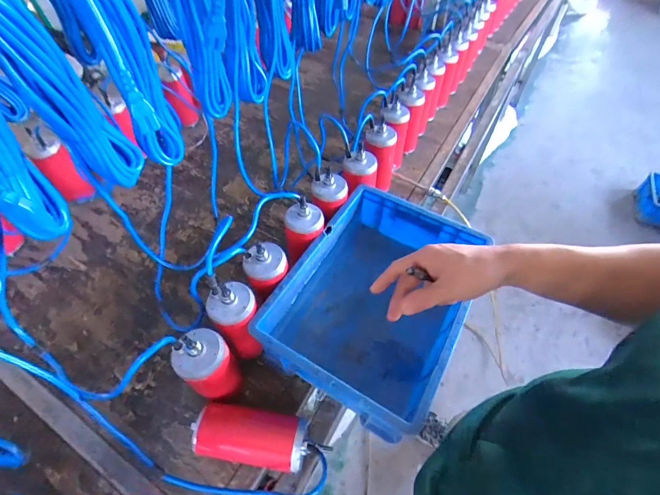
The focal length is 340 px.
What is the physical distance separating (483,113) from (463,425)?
1.01 m

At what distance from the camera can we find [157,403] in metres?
0.62

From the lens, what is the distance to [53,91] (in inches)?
14.34

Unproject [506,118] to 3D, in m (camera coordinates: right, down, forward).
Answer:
(1.167, -0.850, 2.249)

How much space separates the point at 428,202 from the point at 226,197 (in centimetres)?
53.9

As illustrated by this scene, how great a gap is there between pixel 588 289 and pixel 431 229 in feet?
1.09

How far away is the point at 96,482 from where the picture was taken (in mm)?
543

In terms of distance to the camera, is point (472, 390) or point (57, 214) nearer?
point (57, 214)

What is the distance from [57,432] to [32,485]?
0.248 feet

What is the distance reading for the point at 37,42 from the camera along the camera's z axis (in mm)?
329

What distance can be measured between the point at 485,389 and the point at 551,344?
1.114 ft

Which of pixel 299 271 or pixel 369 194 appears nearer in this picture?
pixel 299 271

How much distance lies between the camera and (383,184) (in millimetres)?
956

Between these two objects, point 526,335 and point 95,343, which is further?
point 526,335

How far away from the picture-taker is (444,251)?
1.364 ft

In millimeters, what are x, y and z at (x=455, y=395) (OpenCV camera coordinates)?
(498, 588, 1354)

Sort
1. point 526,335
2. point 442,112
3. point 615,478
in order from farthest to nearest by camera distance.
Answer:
point 526,335
point 442,112
point 615,478

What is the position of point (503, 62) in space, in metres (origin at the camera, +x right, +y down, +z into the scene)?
(0.664, -0.705, 1.299)

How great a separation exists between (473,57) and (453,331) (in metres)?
1.22

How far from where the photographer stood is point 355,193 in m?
0.73

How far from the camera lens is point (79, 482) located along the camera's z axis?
0.54m

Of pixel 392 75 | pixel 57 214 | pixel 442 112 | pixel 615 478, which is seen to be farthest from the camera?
pixel 392 75

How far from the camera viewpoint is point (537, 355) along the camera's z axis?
142.3cm
